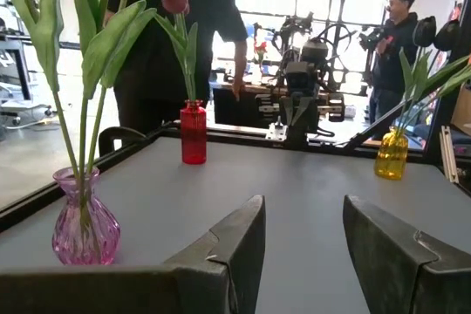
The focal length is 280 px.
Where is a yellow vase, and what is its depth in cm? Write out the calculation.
Location: (391, 154)
Endpoints: (386, 179), (398, 127)
Span in the image = √((398 − 386)² + (179 − 127)²) = 53 px
Actual span ≈ 11.7 cm
Depth = focal length × actual span / span in the image = 280 × 11.7 / 53 = 61.8 cm
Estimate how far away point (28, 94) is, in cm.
354.6
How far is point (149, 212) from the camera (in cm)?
41.6
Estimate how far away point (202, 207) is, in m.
0.446
